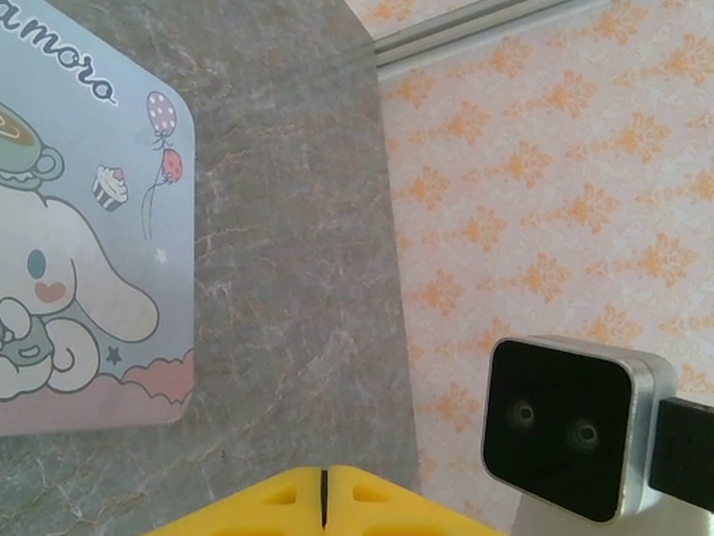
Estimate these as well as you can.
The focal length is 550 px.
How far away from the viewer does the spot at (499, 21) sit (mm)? 710 millimetres, roughly.
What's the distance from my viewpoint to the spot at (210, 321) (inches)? The depth is 12.9 inches.
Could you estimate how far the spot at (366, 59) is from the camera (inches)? Looks like 27.2 inches.
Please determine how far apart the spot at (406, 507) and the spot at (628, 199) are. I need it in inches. Straight line: 25.6 inches.
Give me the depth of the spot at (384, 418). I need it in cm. Approximately 55.6 centimetres.
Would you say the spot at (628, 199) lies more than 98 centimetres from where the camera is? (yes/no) no
